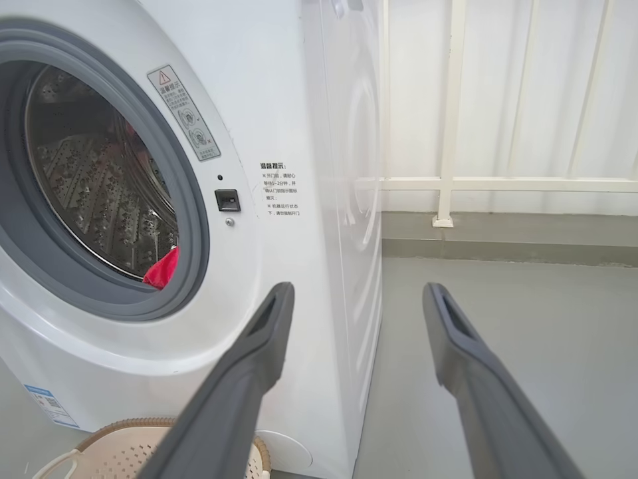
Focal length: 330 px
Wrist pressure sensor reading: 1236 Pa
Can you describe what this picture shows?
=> A gripper is in front of a white front-loading washing machine with red fabric in its drum, with a basket below and a white railing beyond the grey floor.
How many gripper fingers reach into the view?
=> Two fingers
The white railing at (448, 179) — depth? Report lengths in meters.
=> 1.130 meters.
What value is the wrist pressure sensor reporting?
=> The wrist pressure sensor reports 1236 Pa.
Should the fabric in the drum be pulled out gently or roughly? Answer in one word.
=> Gently
